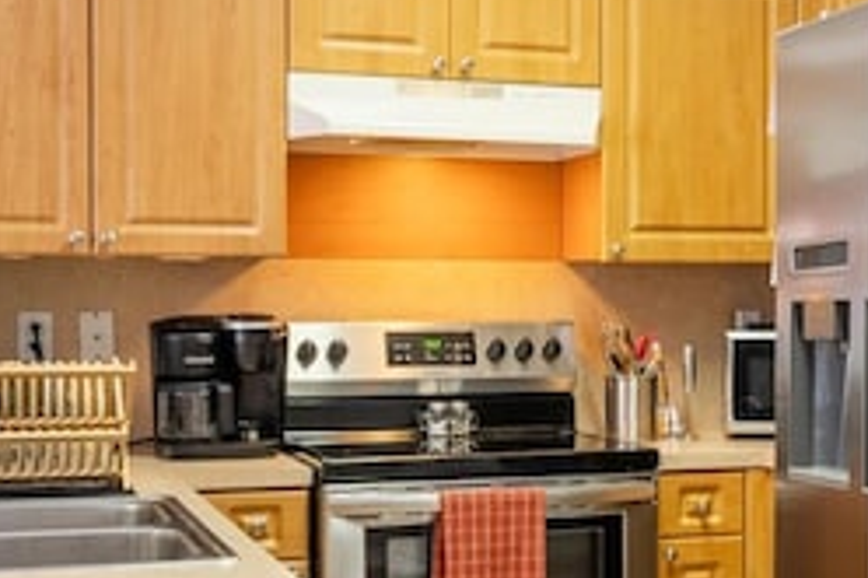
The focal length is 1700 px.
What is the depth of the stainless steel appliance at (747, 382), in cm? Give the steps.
Edge pixels: (750, 329), (750, 437)
True size ~ 28.4 cm
Size in the image = 437 - 329 = 108 px
Distance = focal length * true size / size in the image = 1700 * 28.4 / 108 = 447.0 cm
